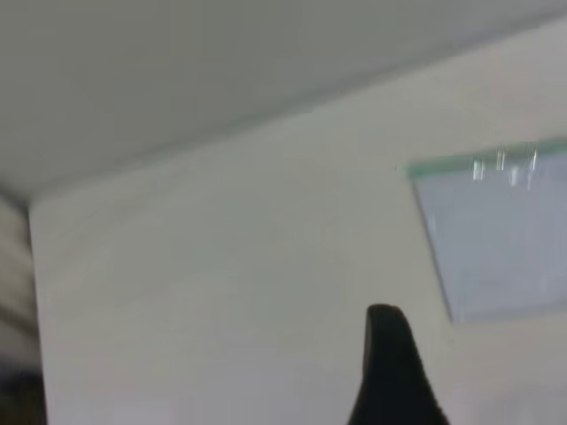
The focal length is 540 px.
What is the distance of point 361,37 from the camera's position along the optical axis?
2.473 feet

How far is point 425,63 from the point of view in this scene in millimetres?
842

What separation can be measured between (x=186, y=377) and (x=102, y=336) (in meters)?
0.131

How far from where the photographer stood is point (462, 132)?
0.782 meters

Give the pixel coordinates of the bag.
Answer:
(505, 239)

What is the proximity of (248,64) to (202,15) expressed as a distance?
0.348ft

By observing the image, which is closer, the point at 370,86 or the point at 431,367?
the point at 431,367

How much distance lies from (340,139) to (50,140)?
405 millimetres

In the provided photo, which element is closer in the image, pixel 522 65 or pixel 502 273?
pixel 502 273

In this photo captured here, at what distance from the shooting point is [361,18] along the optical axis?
0.723m

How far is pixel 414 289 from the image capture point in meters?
0.688

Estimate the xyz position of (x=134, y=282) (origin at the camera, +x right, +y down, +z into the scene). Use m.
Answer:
(-0.213, 0.088, 0.747)

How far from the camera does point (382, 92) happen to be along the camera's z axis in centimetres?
83.5

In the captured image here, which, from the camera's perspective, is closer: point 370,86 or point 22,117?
point 22,117

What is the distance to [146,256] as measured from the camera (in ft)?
2.505

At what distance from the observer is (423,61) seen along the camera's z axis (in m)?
0.837

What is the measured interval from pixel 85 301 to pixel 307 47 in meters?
0.459

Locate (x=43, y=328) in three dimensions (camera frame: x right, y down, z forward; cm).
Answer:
(-33.0, 14.7, 73.7)
